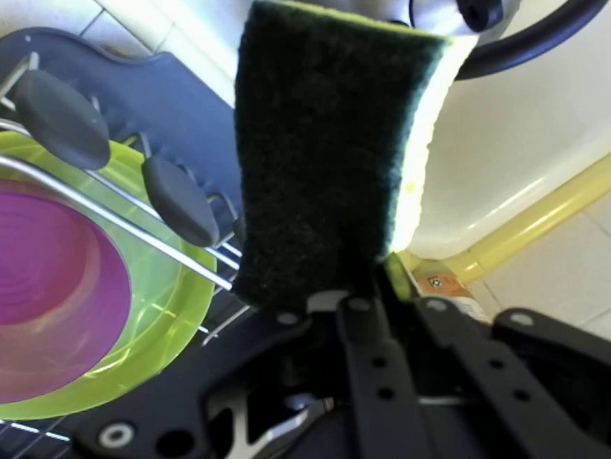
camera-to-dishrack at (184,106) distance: 31 centimetres
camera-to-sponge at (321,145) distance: 14 centimetres
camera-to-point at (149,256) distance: 31 centimetres
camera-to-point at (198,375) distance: 10 centimetres
